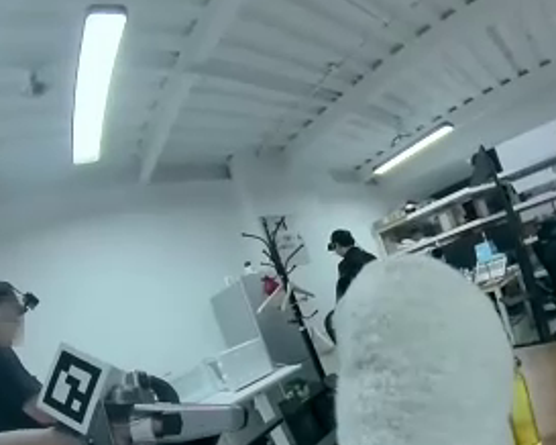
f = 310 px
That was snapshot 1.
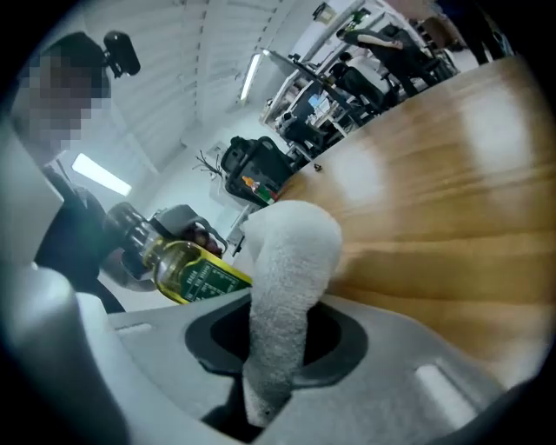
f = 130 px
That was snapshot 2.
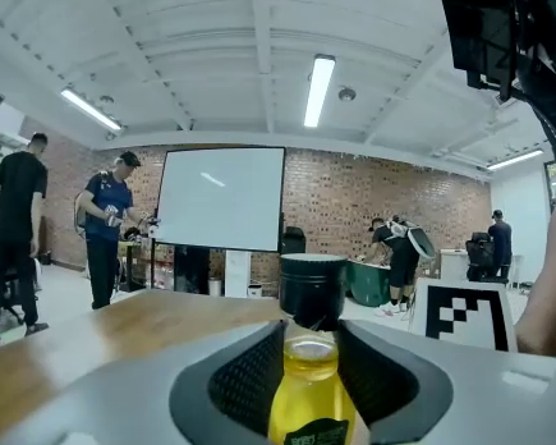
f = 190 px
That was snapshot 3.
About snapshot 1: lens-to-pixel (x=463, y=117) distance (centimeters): 350
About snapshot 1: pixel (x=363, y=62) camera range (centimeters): 266
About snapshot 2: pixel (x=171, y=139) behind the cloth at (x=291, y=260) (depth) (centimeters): 192
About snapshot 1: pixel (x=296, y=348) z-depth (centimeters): 248
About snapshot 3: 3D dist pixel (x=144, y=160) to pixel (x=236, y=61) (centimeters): 252
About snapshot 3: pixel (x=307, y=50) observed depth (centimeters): 173
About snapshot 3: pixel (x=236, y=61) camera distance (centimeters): 199
